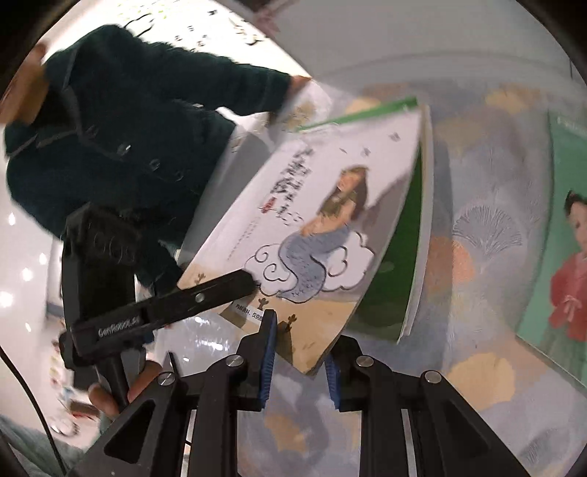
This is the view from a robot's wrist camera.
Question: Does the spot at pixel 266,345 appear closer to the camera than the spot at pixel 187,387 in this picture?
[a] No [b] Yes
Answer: a

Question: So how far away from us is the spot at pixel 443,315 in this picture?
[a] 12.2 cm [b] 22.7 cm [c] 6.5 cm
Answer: a

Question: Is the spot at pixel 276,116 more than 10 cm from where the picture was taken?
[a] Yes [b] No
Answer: a

